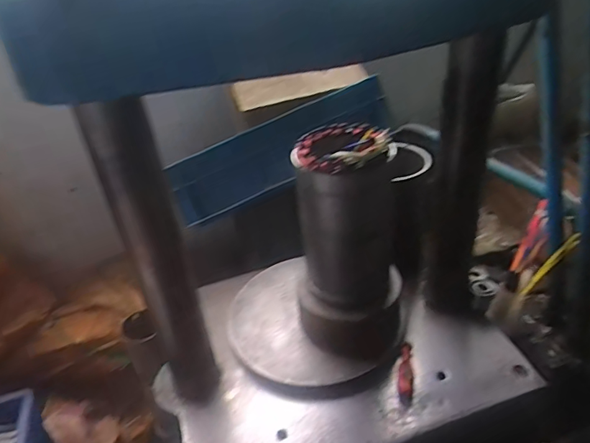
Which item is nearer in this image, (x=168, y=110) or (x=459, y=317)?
(x=459, y=317)

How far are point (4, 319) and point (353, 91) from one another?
2.798 ft

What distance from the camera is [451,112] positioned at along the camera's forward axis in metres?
0.579

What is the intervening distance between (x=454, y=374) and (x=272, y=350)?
0.829 ft

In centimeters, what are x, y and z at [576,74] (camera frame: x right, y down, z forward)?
(36.6, -19.1, 60.1)

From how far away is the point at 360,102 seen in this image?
2.886 feet

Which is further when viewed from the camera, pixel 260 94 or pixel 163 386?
pixel 260 94

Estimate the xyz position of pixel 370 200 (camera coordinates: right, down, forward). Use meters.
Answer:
(0.089, -0.025, 0.551)

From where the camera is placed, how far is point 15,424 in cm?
83.4

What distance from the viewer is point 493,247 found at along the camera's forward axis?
3.028 ft

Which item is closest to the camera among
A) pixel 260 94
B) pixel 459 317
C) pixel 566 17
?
pixel 566 17

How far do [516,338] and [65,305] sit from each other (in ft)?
3.077

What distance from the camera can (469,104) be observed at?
1.817 feet

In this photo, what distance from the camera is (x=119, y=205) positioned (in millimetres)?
473

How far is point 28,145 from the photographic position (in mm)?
1017

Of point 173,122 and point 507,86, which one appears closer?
point 173,122

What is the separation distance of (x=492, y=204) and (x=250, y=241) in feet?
2.213

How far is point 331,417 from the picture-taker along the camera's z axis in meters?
0.584

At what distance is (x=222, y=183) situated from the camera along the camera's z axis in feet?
2.809

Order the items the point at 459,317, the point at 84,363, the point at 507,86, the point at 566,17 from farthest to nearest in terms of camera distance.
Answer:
the point at 507,86
the point at 84,363
the point at 459,317
the point at 566,17

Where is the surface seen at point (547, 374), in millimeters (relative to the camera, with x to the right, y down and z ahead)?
(405, 245, 742)

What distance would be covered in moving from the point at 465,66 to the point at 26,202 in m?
0.959

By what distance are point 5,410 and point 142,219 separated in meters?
0.620
